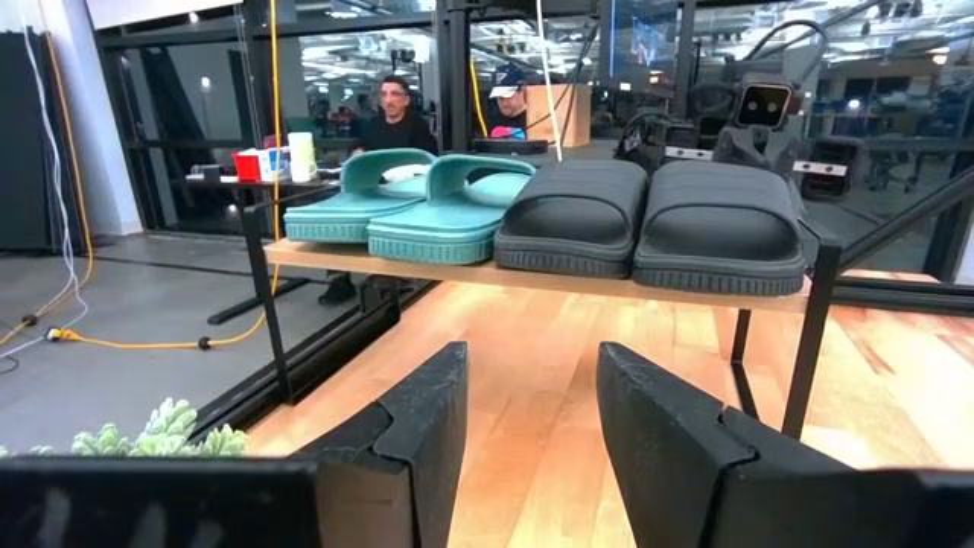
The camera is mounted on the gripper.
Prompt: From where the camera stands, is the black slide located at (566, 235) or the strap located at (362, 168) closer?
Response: the black slide

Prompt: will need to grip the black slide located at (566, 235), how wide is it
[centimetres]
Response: 8.2 centimetres

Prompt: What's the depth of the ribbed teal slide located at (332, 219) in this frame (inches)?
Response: 14.1 inches

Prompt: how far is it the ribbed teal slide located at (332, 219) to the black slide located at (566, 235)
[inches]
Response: 6.8 inches

